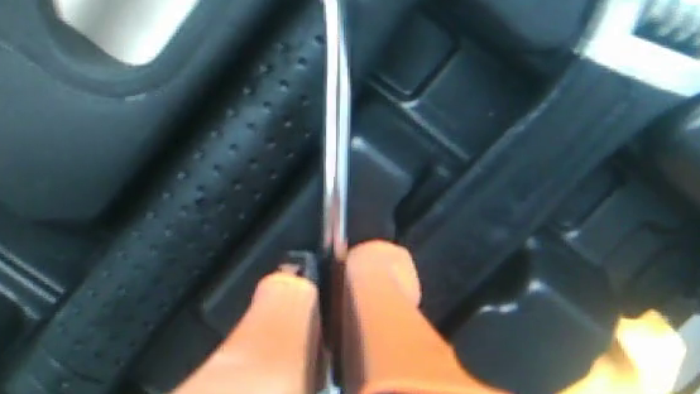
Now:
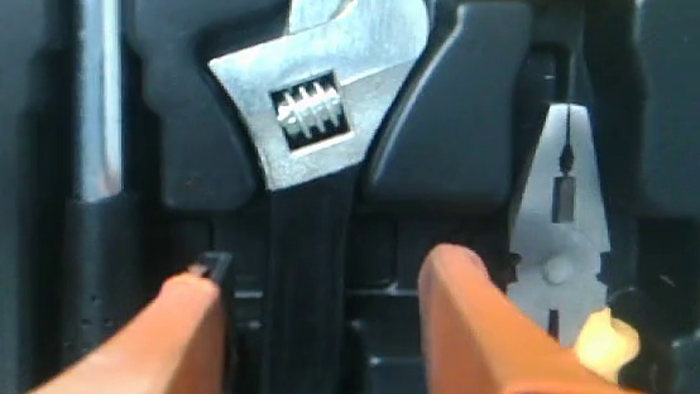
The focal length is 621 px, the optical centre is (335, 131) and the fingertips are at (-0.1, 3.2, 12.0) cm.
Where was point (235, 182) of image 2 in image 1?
[556, 17]
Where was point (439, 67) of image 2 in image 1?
out of view
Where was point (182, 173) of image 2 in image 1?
out of view
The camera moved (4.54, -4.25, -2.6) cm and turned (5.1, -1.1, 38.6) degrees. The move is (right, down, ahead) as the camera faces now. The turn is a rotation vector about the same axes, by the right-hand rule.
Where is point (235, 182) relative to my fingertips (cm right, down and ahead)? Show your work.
In image 1: (556, 17)
Lens distortion: small
Without the rotation = (556, 17) rotated by (-5.1, 1.1, -38.6) degrees = (464, -45)
Parallax in x = 464 - 235 = 229 px
Pixels from centre = 464 - 335 = 129 px
Depth = (focal length * move right - pixels from centre * move ahead) / parallax = (621 * 4.54 - 129 * (-2.6)) / 229 = (2819.34 - (-335.4)) / 229 = 3154.74 / 229 = 13.8 cm
Right of the camera = (x - centre x) * depth / focal length = (235 - 335) * 13.8 / 621 = -2.2 cm
Down from the camera = (y - centre y) * depth / focal length = (182 - 131) * 13.8 / 621 = 1.1 cm
Offset = (right, down, depth) - fingertips = (-2.2, 1.1, 13.8) - (-0.1, 3.2, 12.0) = (-2.1, -2.1, 1.8) cm
Between the fingers? no
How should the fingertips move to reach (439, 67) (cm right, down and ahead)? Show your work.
In image 1: out of view, so can't triangulate
Depth ~ 13.7 cm
Right of the camera = (x - centre x) * depth / focal length = (439 - 335) * 13.7 / 621 = 2.3 cm
Down from the camera = (y - centre y) * depth / focal length = (67 - 131) * 13.7 / 621 = -1.4 cm
Offset = (right, down, depth) - fingertips = (2.3, -1.4, 13.7) - (-0.1, 3.2, 12.0) = (2.4, -4.6, 1.7) cm
Between the fingers? no
